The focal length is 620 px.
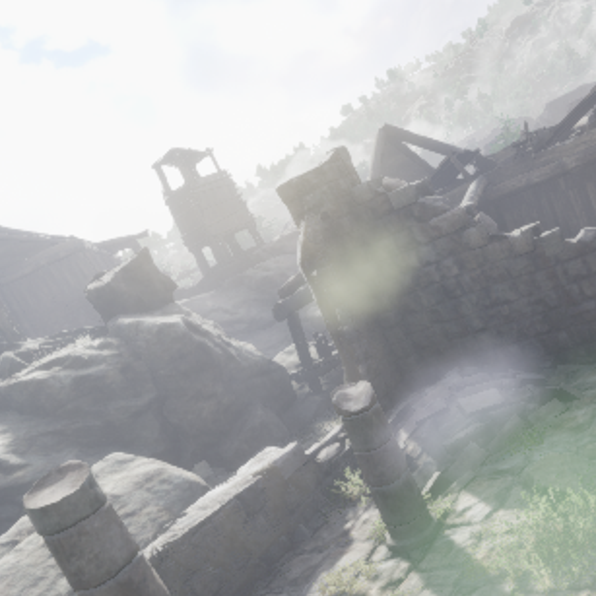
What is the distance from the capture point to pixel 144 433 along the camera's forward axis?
656 inches

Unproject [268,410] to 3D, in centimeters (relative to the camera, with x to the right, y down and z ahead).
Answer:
(-71, 328, 1823)

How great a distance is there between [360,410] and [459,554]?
2.15 meters

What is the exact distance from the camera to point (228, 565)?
887 cm

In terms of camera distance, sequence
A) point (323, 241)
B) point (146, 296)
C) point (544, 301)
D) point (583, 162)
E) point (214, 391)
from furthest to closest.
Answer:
1. point (146, 296)
2. point (214, 391)
3. point (583, 162)
4. point (323, 241)
5. point (544, 301)

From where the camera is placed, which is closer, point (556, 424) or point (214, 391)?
point (556, 424)

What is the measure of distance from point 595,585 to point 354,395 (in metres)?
3.61

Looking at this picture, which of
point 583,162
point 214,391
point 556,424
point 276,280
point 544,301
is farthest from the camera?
point 276,280

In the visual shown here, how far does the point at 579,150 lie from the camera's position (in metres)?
15.6

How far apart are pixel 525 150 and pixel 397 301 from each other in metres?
7.70

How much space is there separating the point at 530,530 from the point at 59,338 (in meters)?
18.3

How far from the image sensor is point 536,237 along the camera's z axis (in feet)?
36.5

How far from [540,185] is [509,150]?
1762mm

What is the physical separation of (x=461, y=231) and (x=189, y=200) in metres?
34.4

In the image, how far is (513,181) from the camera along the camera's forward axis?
660 inches

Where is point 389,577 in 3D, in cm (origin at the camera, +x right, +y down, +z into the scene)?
(117, 351, 753)

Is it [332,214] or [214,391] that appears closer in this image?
[332,214]

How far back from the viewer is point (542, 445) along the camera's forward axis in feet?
28.7

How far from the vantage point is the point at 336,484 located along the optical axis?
10254mm

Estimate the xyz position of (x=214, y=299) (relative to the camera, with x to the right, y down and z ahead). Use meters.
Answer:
(-4.42, 0.19, 36.80)

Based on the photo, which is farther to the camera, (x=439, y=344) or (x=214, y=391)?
(x=214, y=391)

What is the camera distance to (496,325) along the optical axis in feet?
39.2

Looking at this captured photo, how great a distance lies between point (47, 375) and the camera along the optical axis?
16931 mm
